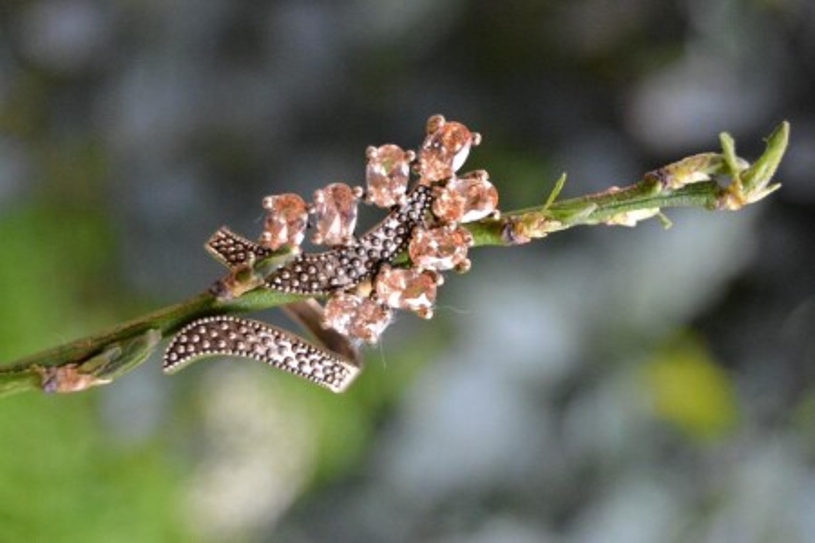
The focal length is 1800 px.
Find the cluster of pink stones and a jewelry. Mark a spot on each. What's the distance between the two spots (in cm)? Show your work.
Cluster of pink stones: pixel (388, 194), depth ≈ 14.0 cm
Jewelry: pixel (348, 257), depth ≈ 14.0 cm
Difference in the image plane ≈ 0.6 cm
Depth difference = 14.0 − 14.0 = 0.0 cm
Distance = √(difference in the image plane² + depth difference²) = √(0.6² + 0.0²) = 0.6 cm
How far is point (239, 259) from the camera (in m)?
0.139
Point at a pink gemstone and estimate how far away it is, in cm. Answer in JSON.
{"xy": [355, 317], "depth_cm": 14.0}
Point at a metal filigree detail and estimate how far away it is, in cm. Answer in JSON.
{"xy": [258, 350], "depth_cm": 14.1}
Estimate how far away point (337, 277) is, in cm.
14.0
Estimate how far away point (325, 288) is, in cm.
13.9
